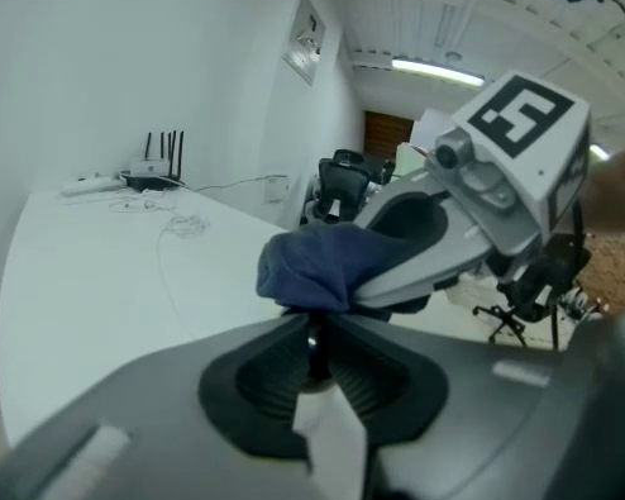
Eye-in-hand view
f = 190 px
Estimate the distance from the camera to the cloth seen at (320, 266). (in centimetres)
Relative to the camera, the cloth seen at (320, 266) sits at a depth of 10.7 cm.
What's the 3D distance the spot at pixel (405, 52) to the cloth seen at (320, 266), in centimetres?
The distance of the spot at pixel (405, 52) from the cloth seen at (320, 266) is about 351.7 cm.
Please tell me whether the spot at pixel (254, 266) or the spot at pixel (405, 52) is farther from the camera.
Measured from the camera, the farther of the spot at pixel (254, 266) and the spot at pixel (405, 52) is the spot at pixel (405, 52).
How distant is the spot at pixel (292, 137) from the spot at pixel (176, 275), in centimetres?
Measured point to point, the spot at pixel (176, 275) and the spot at pixel (292, 137) are 138.1 cm apart.
